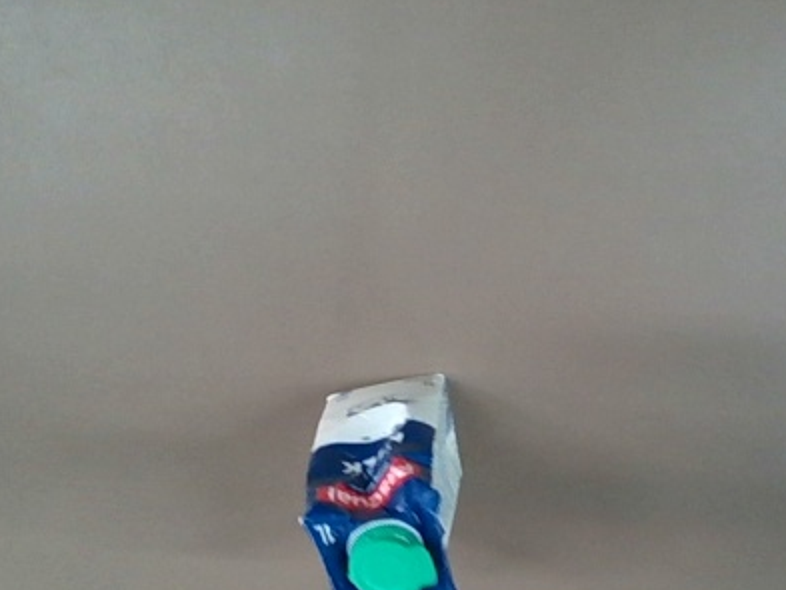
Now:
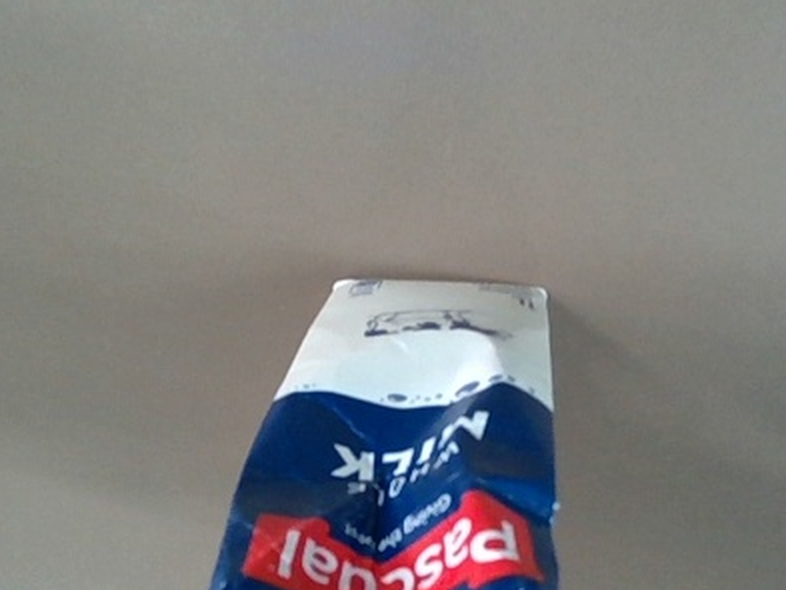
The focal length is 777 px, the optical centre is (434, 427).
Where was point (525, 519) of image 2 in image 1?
[417, 463]
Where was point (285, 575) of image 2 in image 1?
[332, 500]
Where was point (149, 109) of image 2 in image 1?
[210, 330]
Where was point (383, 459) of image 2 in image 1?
[363, 463]
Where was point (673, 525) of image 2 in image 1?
[555, 490]
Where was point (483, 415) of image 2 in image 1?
[401, 433]
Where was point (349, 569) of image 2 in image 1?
[356, 498]
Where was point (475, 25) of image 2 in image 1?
[369, 252]
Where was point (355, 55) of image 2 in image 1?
[312, 280]
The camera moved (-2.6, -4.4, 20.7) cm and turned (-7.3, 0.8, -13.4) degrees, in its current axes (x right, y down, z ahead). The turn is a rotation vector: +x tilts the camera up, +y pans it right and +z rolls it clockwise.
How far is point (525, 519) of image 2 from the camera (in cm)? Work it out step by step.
In image 1: (417, 463)
Lens distortion: small
Without the rotation = (417, 463) rotated by (7.3, -0.8, 13.4) degrees = (410, 359)
Disparity in y = 359 - 519 = -160 px
Pixels from centre = 359 - 427 = -68 px
Depth = (focal length · move down - pixels from centre · move ahead) / disparity = (777 · (-4.4) - (-68) · 20.7) / (-160) = (-3418.8 - (-1407.6)) / (-160) = -2011.2 / (-160) = 12.6 cm
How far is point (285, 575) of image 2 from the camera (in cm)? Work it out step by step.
In image 1: (332, 500)
Lens distortion: small
Without the rotation = (332, 500) rotated by (7.3, -0.8, 13.4) degrees = (319, 375)
Disparity in y = 375 - 575 = -200 px
Pixels from centre = 375 - 427 = -52 px
Depth = (focal length · move down - pixels from centre · move ahead) / disparity = (777 · (-4.4) - (-52) · 20.7) / (-200) = (-3418.8 - (-1076.4)) / (-200) = -2342.4 / (-200) = 11.7 cm
